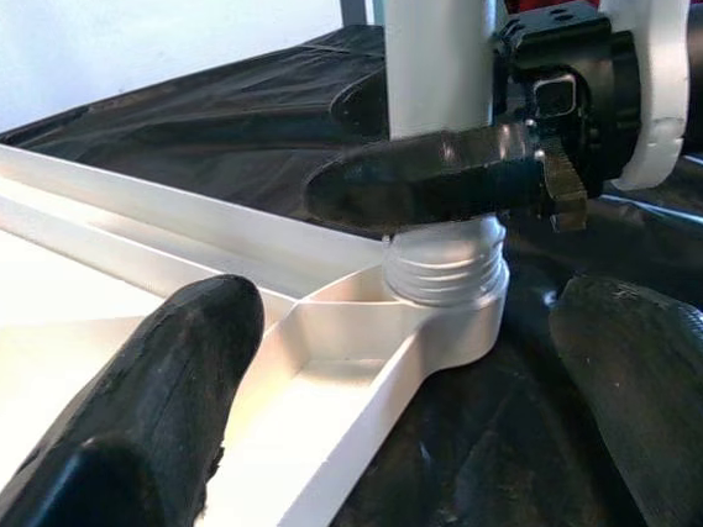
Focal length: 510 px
distance camera to point (585, 115) = 14.2 cm
threaded socket (x, y) = (447, 274)
